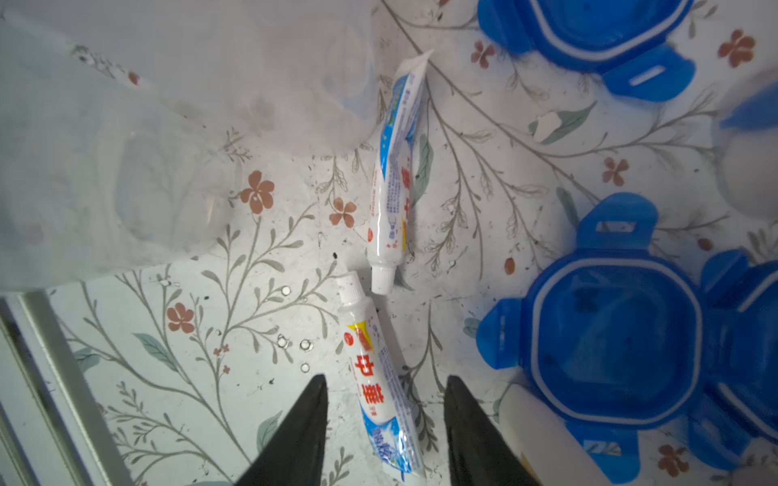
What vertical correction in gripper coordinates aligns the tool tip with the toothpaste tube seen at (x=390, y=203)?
1.8 in up.

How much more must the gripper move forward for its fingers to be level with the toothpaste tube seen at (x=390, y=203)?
2.2 in.

